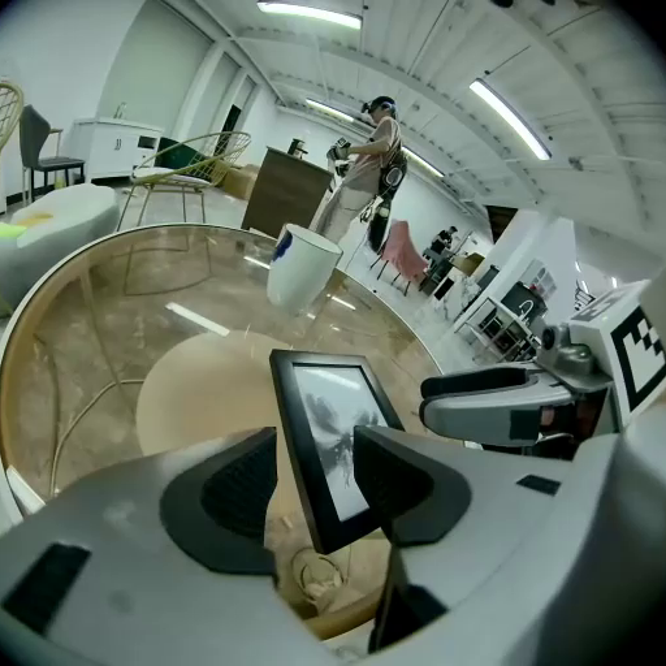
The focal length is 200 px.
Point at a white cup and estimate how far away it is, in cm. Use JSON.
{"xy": [303, 262], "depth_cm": 19.7}
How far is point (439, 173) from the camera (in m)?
3.262
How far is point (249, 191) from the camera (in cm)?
288.4
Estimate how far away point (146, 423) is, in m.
0.261
